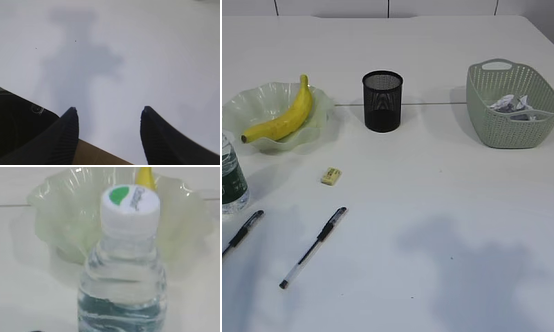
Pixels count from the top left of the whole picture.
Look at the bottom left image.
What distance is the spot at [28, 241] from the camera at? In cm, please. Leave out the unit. 44.3
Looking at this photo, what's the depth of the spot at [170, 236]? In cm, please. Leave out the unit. 46.1
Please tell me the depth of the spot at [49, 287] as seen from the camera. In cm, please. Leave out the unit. 38.1
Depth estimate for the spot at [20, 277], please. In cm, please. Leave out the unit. 39.1
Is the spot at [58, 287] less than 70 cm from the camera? Yep.
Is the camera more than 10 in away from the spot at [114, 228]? Nope.
